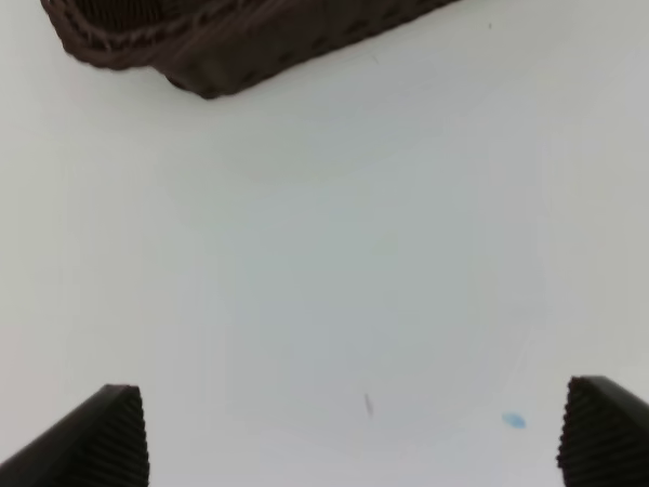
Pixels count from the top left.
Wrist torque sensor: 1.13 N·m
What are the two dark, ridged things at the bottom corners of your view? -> Your gripper's fingers
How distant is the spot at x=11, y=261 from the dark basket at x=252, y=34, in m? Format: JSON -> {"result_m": 0.197}
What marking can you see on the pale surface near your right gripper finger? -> There is a small blue spot on the surface there.
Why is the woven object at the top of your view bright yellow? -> It isn't yellow; it's dark brown.
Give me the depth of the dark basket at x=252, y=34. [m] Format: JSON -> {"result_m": 0.300}
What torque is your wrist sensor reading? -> 1.13 N·m
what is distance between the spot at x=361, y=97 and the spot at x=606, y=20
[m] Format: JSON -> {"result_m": 0.139}
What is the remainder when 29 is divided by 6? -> The remainder is 5.
